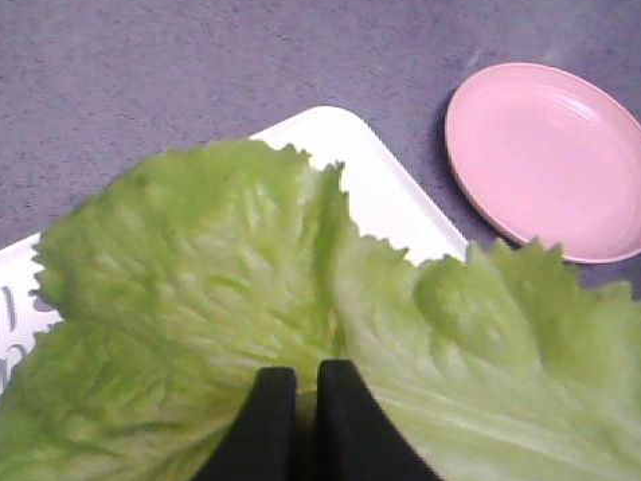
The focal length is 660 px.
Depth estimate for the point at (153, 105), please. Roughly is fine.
20 in
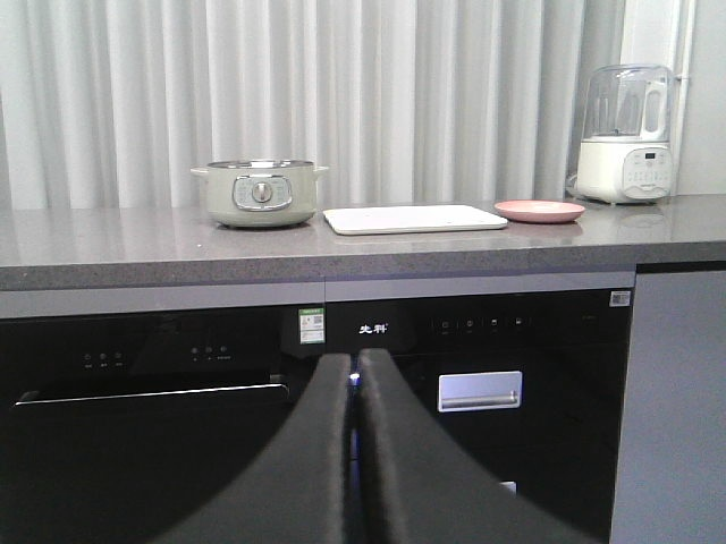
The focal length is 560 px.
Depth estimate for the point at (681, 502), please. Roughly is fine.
47 in
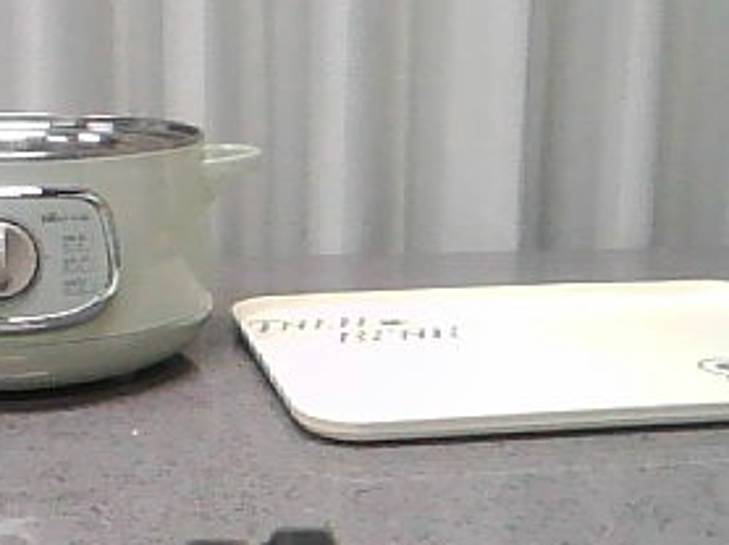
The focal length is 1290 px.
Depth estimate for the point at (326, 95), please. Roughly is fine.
43 in
